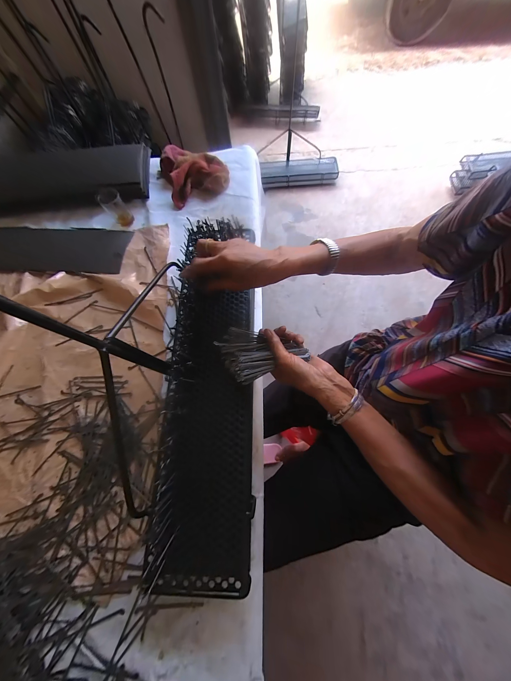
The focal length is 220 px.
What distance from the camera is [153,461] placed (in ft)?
1.358

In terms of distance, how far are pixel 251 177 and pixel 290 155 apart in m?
1.272

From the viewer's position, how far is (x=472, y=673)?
0.733m

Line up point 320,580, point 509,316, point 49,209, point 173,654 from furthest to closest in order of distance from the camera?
point 320,580
point 49,209
point 173,654
point 509,316

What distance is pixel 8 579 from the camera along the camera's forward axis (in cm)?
36.4

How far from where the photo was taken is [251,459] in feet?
1.360

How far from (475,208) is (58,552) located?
768 mm

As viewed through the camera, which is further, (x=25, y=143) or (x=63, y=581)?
(x=25, y=143)

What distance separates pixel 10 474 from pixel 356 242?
2.526ft

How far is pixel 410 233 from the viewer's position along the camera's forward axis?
313 millimetres

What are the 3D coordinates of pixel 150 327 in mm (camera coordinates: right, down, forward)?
(-244, -30, 504)

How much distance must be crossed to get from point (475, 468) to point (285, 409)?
32.5cm

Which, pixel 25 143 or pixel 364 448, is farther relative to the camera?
pixel 25 143

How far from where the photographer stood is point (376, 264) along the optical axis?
373mm

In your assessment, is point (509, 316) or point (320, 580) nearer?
point (509, 316)

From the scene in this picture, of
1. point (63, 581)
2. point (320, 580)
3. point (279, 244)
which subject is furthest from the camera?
point (279, 244)

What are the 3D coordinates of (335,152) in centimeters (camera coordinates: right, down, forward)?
(65.4, -154.3, 178.0)

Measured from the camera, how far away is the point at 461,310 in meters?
0.246

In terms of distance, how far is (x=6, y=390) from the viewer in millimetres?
479

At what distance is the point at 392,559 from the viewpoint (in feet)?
2.701

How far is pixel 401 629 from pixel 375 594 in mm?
117

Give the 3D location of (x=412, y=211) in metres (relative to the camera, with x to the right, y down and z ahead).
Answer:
(1.090, -0.898, 1.507)

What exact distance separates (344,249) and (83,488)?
24.87 inches
